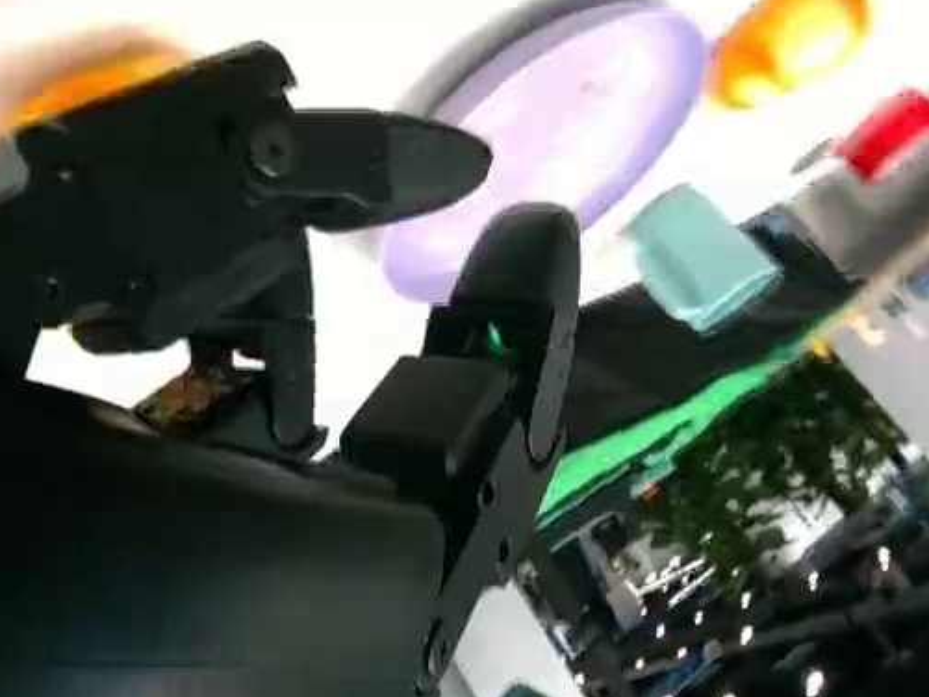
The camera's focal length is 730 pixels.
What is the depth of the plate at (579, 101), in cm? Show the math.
Actual span ≈ 18.1 cm
Edges: (386, 280), (680, 14)
Span in the image = √((680 - 386)² + (280 - 14)²) = 396 px
Distance from the camera = focal length × actual span / span in the image = 730 × 18.1 / 396 = 33.4 cm
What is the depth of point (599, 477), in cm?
120.8
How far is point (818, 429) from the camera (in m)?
4.004
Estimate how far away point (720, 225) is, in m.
0.557
